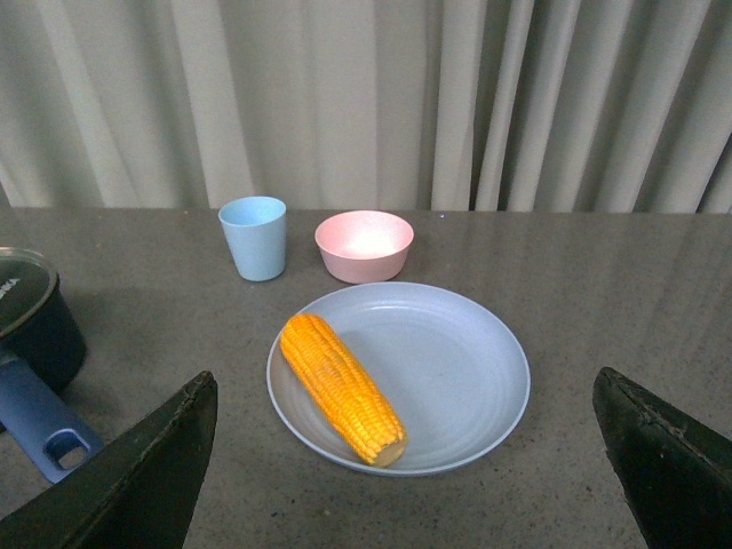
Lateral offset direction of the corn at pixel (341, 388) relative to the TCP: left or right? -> left
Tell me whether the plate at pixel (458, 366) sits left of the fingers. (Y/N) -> N
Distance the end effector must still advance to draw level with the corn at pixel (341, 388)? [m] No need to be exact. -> 0.18 meters
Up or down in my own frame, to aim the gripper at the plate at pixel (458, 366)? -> down
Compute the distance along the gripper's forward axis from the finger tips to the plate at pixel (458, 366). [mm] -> 252 millimeters
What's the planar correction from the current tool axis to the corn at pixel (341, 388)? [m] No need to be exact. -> 0.03 meters to the left and 0.17 meters down
